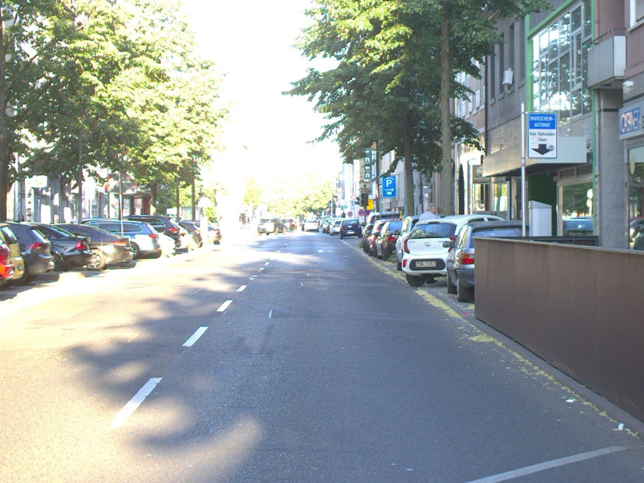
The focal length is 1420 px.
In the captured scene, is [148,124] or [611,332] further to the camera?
[148,124]

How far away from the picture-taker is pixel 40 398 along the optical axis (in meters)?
11.5

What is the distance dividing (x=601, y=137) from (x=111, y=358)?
21.4m

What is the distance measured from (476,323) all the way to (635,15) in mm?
14593

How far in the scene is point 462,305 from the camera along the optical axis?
2386cm

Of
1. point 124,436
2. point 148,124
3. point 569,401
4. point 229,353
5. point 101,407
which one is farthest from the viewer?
point 148,124

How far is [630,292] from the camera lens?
443 inches

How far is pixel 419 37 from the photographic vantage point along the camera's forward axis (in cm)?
3370

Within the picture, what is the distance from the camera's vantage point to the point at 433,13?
3411cm

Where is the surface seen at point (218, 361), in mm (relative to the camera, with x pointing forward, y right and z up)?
(14221, -1035, -1191)

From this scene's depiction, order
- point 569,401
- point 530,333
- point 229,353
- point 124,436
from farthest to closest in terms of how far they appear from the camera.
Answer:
point 530,333 > point 229,353 > point 569,401 > point 124,436

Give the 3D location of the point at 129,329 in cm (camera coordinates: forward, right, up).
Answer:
(1842, -249, -113)

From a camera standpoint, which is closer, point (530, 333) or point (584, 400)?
point (584, 400)

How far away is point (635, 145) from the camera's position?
32501mm

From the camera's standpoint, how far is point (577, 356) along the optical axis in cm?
1382

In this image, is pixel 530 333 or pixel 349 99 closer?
pixel 530 333

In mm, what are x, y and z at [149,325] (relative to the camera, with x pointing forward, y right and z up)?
(19047, -2313, -1116)

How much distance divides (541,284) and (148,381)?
5436 mm

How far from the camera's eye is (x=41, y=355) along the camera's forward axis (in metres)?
15.4

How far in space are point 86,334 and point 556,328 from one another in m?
6.32

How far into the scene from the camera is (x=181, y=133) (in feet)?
185

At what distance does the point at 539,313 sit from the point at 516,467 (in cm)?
738

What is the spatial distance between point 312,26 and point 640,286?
1387 inches
